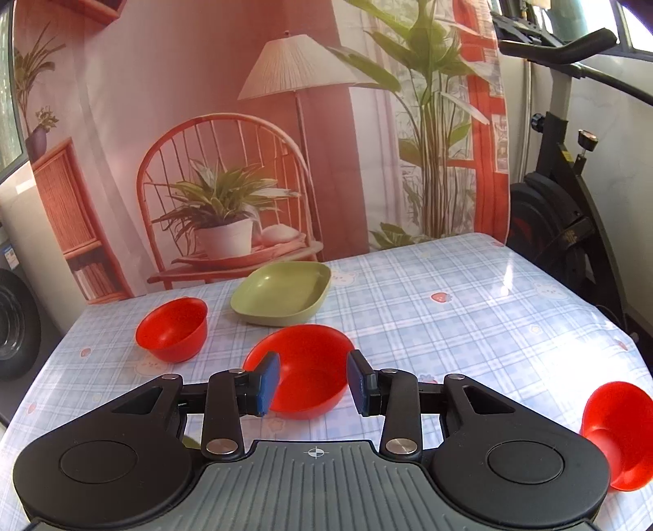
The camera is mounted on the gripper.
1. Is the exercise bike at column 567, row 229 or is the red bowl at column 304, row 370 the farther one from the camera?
the exercise bike
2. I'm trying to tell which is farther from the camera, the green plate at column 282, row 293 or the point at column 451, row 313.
the green plate at column 282, row 293
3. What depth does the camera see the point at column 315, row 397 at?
0.316 meters
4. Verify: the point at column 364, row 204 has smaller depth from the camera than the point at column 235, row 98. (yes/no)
no
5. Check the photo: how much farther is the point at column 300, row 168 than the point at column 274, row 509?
0.590 meters
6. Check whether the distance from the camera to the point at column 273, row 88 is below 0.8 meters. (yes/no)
yes
